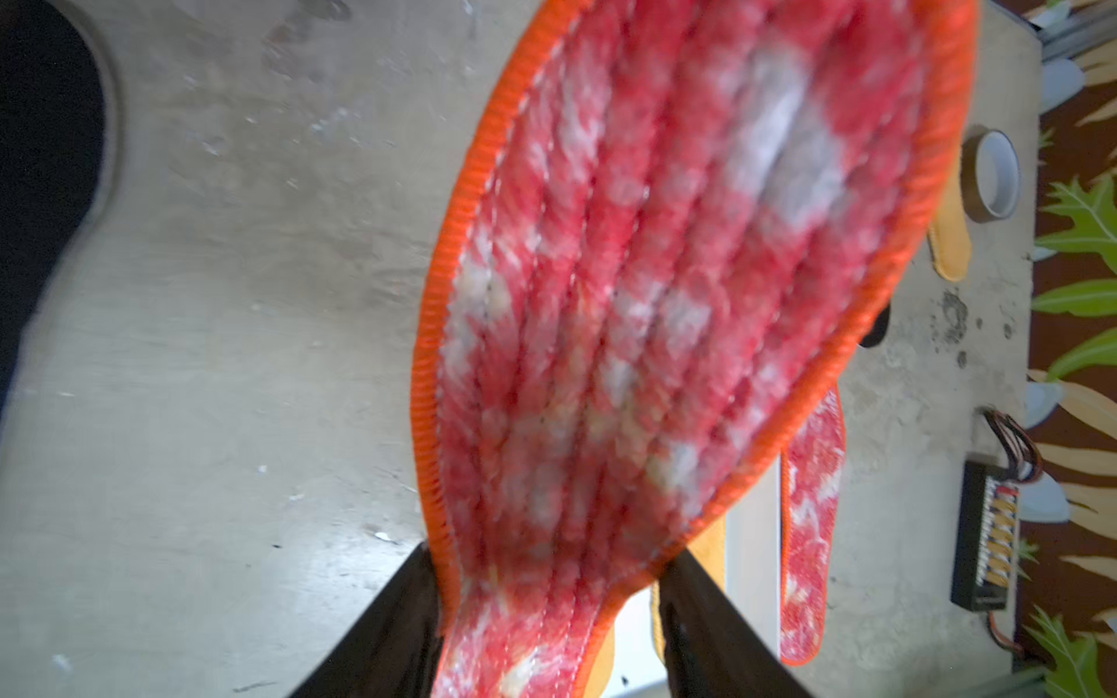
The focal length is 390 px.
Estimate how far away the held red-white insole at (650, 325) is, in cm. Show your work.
Physical span ~ 7.4 cm
Endpoints: (439, 239), (824, 397)
Apparent span = sqrt((824 - 439)**2 + (397 - 239)**2) = 416 px
Distance = focal length * physical span / apparent span = 390 * 7.4 / 416 = 6.9 cm
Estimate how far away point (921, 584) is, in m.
0.39
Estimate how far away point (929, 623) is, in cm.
39.4
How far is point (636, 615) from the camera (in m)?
0.27
